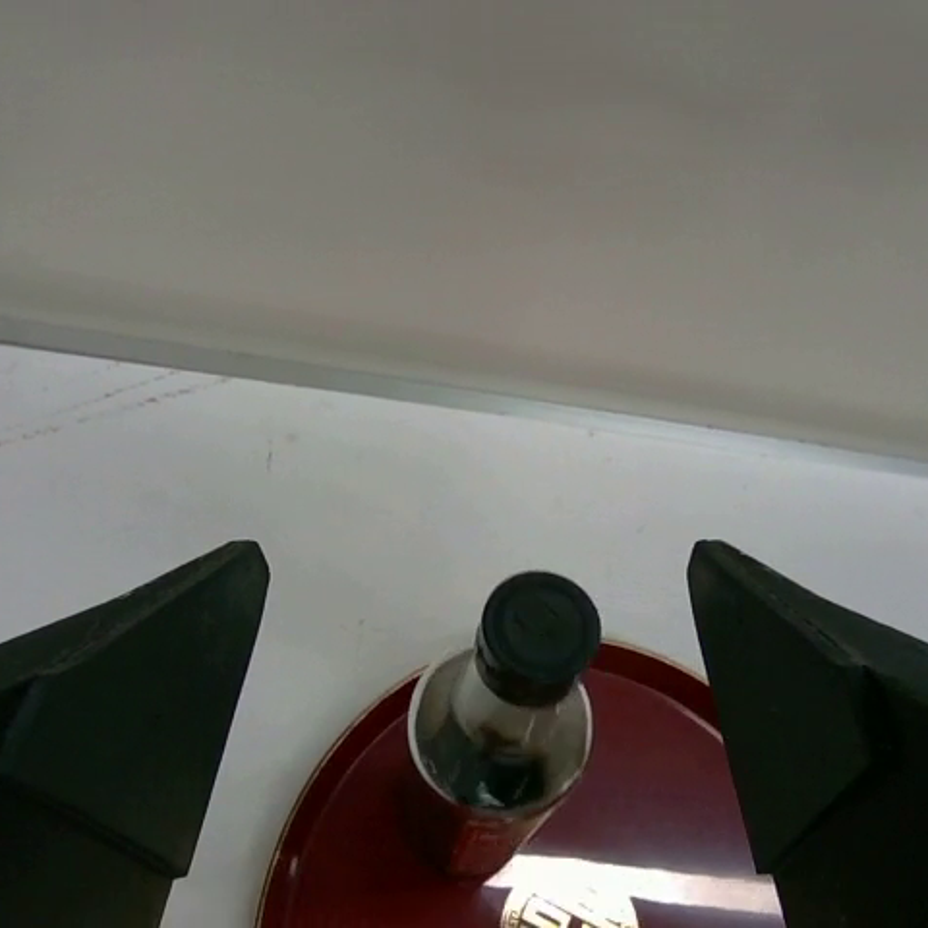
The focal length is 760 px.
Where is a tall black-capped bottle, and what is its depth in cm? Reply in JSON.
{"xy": [507, 725], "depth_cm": 23.8}
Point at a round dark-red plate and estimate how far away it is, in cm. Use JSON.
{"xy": [667, 793], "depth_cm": 41.8}
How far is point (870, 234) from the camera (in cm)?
44.4
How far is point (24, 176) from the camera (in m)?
0.470
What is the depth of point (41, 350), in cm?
53.7
